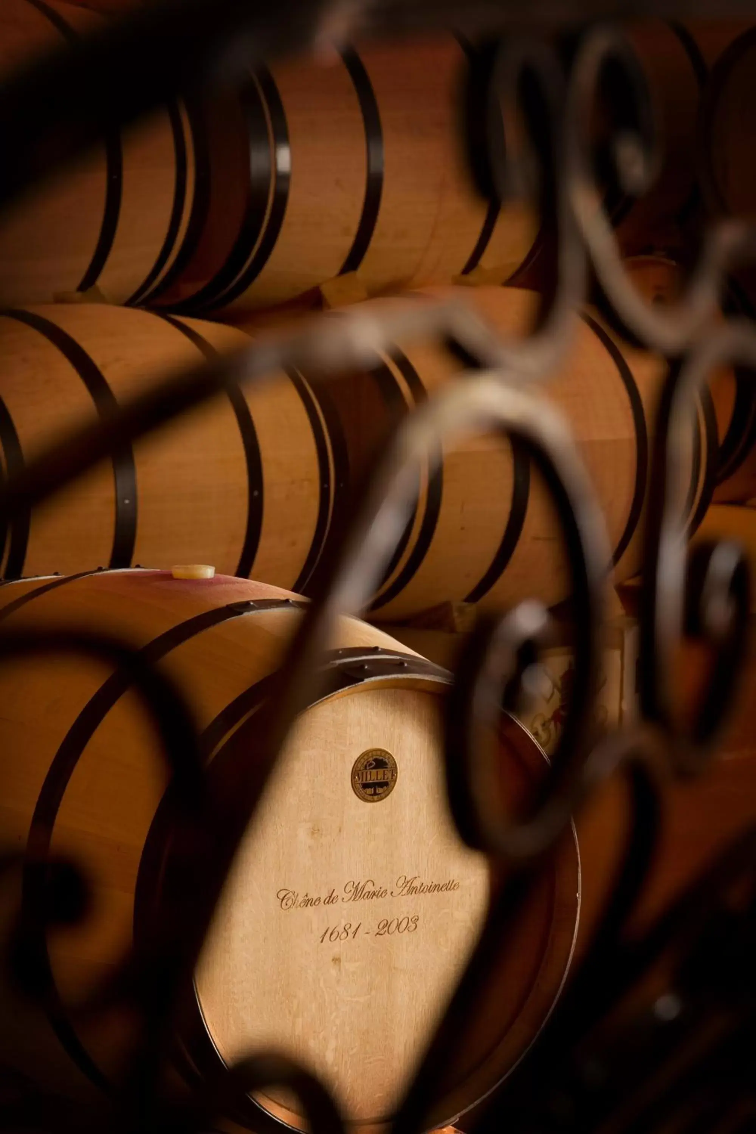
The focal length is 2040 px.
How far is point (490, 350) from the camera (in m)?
1.411
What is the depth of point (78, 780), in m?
2.557
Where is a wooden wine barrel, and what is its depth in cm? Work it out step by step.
Pixel: (498, 481)
Opposite edges: (355, 477), (725, 406)
Size in pixels = √((725 - 355)² + (477 - 406)²) = 377 px
True size ≈ 82.0 cm
Distance = focal length × true size / size in pixels = 2040 × 82.0 / 377 = 443.7 cm
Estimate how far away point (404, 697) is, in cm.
260.8
